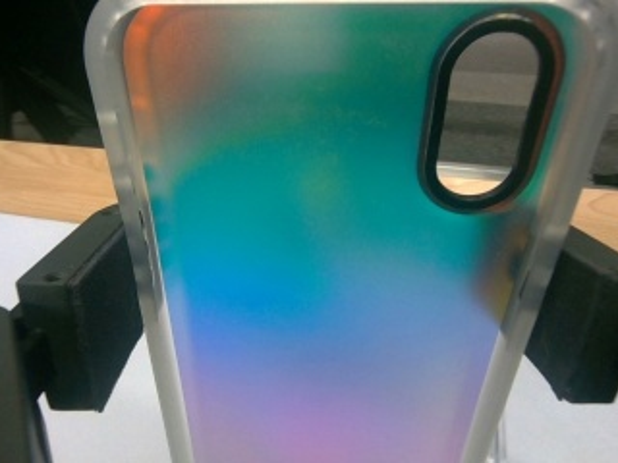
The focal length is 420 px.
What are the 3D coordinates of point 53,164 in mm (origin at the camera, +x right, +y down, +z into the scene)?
(-249, -65, 393)

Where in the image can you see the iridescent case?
(331, 240)

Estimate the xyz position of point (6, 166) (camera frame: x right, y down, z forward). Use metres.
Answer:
(-0.302, -0.065, 0.400)

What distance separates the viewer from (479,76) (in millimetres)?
1400

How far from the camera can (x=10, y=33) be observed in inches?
46.64

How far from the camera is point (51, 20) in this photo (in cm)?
122.3

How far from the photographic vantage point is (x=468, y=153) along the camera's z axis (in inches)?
48.38

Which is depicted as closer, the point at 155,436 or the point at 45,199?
the point at 155,436

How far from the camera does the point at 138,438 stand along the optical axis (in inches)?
8.50

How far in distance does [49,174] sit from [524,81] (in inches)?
54.97

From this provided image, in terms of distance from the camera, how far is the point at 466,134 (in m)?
1.271

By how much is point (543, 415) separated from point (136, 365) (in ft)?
0.714

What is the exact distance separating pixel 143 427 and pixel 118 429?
0.014 meters

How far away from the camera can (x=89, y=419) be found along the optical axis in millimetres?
224

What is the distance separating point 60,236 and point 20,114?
4.423ft

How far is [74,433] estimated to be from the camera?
8.69 inches
